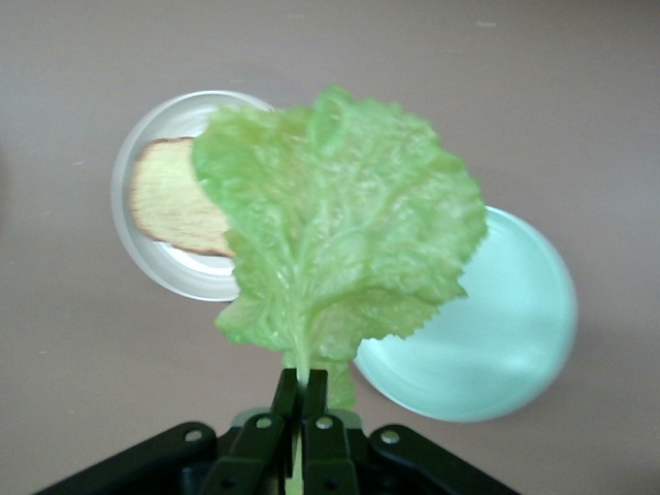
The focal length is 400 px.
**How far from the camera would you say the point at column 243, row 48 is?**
39.3 centimeters

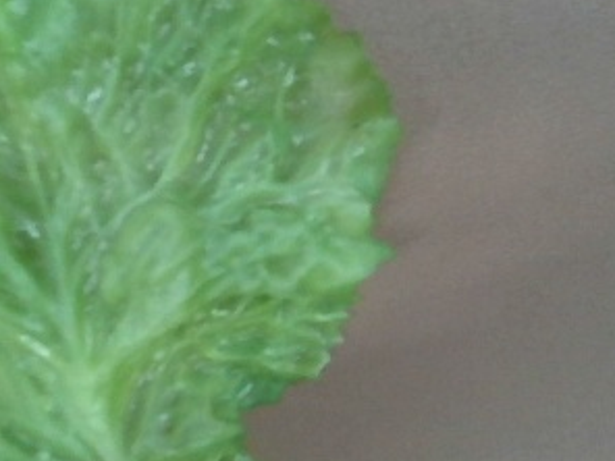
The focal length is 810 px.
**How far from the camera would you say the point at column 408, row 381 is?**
18.0 centimeters

